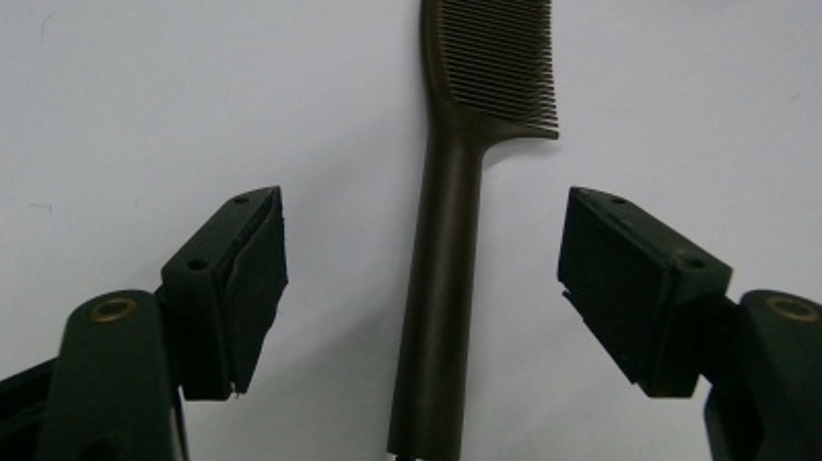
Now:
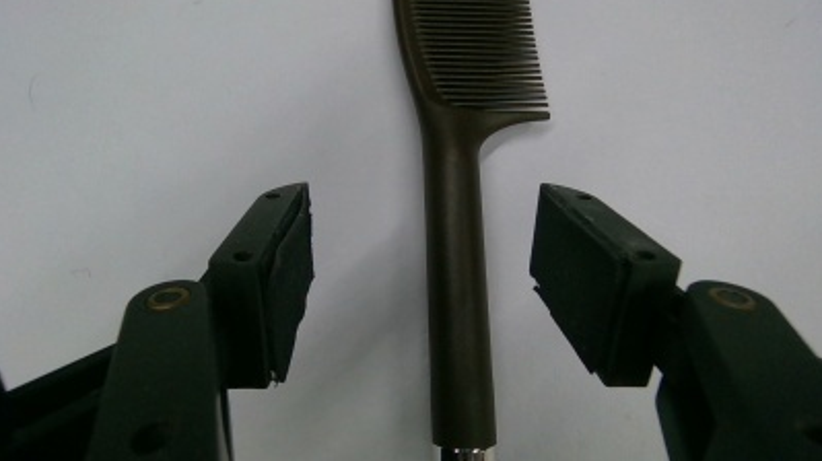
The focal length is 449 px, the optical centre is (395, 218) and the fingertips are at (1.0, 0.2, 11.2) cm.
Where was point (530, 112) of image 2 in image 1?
[540, 129]
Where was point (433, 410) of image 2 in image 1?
[393, 416]
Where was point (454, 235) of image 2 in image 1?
[448, 231]
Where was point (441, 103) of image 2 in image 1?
[453, 102]
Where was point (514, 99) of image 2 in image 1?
[525, 113]
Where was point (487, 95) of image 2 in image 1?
[499, 104]
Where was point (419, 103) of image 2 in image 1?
[431, 101]
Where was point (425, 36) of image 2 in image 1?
[447, 35]
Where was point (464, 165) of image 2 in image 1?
[468, 163]
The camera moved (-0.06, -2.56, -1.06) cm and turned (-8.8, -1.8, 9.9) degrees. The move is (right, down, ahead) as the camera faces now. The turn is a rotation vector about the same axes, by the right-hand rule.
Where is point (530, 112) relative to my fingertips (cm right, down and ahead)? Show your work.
In image 1: (540, 129)
Lens distortion: small
With the camera's turn undone = (540, 129) rotated by (8.8, 1.8, -9.9) degrees = (538, 27)
Disparity in y = 27 − 112 = -85 px
Pixels from centre = 27 − 218 = -191 px
Depth = (focal length × move down − pixels from centre × move ahead) / disparity = (449 × (-2.56) − (-191) × (-1.06)) / (-85) = (-1149.44 − 202.46) / (-85) = -1351.9 / (-85) = 15.9 cm
Right of the camera = (x − centre x) × depth / focal length = (530 − 395) × 15.9 / 449 = 4.8 cm
Down from the camera = (y − centre y) × depth / focal length = (112 − 218) × 15.9 / 449 = -3.8 cm
Offset = (right, down, depth) − fingertips = (4.8, -3.8, 15.9) − (1.0, 0.2, 11.2) = (3.8, -4.0, 4.7) cm
Is that point where the fingertips would close? no
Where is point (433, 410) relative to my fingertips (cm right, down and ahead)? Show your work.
In image 1: (393, 416)
Lens distortion: small
With the camera's turn undone = (393, 416) rotated by (8.8, 1.8, -9.9) degrees = (433, 335)
Disparity in y = 335 − 410 = -75 px
Pixels from centre = 335 − 218 = 117 px
Depth = (focal length × move down − pixels from centre × move ahead) / disparity = (449 × (-2.56) − 117 × (-1.06)) / (-75) = (-1149.44 − (-124.02)) / (-75) = -1025.42 / (-75) = 13.7 cm
Right of the camera = (x − centre x) × depth / focal length = (433 − 395) × 13.7 / 449 = 1.2 cm
Down from the camera = (y − centre y) × depth / focal length = (410 − 218) × 13.7 / 449 = 5.9 cm
Offset = (right, down, depth) − fingertips = (1.2, 5.9, 13.7) − (1.0, 0.2, 11.2) = (0.2, 5.7, 2.5) cm
Is that point where the fingertips would close? no
